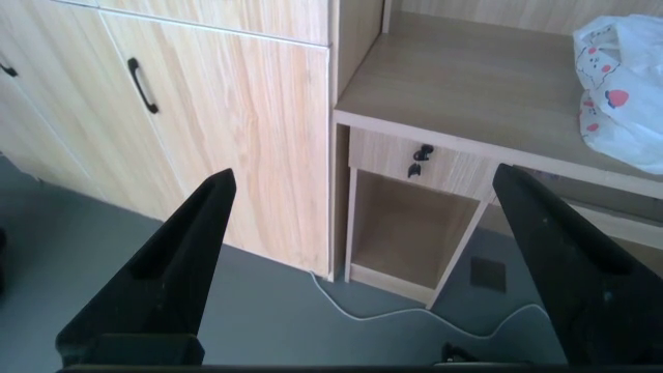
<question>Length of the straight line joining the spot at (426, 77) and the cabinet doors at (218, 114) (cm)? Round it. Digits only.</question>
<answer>40</answer>
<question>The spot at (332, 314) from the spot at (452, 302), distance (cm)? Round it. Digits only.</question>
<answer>35</answer>
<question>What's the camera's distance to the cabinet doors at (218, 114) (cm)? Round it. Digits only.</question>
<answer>65</answer>
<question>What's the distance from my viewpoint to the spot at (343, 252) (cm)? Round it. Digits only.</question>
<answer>96</answer>
